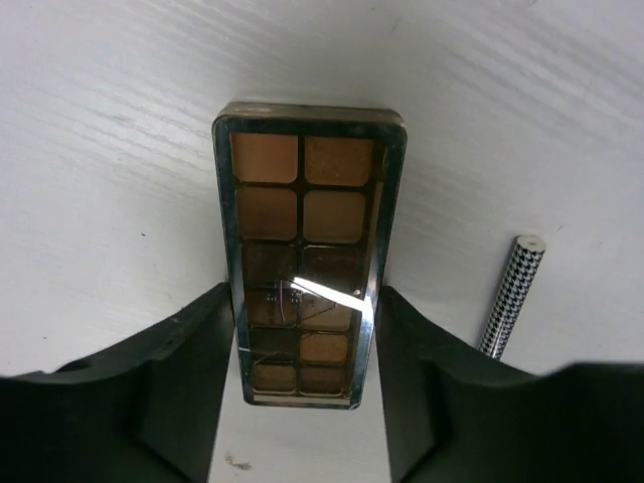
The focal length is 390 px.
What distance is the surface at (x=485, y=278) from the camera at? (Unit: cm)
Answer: 14.4 centimetres
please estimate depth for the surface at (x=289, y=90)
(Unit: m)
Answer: 0.108 metres
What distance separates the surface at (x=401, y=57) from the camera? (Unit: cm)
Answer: 10.2 centimetres
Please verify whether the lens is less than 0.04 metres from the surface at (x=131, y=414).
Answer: Nope
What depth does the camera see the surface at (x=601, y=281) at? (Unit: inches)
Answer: 5.7 inches
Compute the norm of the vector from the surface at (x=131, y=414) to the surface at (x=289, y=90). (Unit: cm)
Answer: 8.6 centimetres
